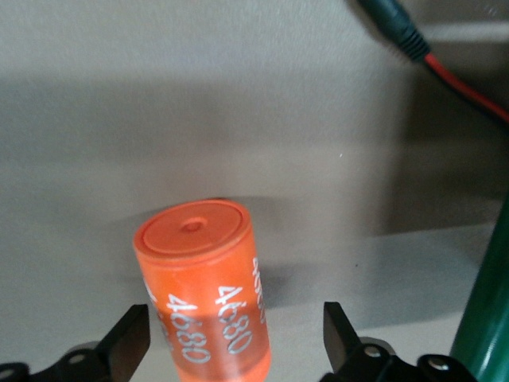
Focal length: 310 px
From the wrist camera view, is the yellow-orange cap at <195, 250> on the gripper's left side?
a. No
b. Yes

b.

